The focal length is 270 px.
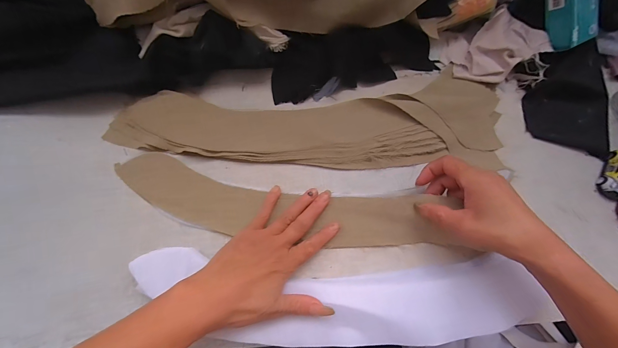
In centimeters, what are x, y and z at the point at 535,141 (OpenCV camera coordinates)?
(29.7, -4.2, 35.1)

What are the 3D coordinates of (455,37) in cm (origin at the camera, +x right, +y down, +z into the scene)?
(21.1, -19.6, 38.5)

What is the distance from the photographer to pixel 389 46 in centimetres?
36.2

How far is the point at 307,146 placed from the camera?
1.087 ft

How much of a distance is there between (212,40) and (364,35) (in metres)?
0.190

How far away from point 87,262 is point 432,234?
0.387 metres

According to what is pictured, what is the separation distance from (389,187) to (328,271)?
125 mm

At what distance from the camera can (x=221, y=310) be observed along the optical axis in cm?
23.3

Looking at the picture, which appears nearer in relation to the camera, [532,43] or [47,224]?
[47,224]

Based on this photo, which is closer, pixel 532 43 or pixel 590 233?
pixel 590 233

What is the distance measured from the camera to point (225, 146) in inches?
12.71

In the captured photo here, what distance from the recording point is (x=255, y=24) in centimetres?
31.8

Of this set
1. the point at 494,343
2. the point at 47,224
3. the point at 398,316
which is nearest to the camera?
the point at 398,316

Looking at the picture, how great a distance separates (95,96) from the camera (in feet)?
1.150

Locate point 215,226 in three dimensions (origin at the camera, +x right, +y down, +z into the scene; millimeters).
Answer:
(-107, 60, 309)

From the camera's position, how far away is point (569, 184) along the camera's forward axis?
342 mm

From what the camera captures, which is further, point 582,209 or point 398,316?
point 582,209

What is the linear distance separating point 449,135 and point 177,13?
1.194ft

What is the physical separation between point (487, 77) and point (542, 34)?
0.102m

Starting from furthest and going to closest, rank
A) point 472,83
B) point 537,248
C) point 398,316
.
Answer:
point 472,83 > point 398,316 > point 537,248

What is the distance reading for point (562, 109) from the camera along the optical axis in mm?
369

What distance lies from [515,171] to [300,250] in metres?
0.292

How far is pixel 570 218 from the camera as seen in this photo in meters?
0.331
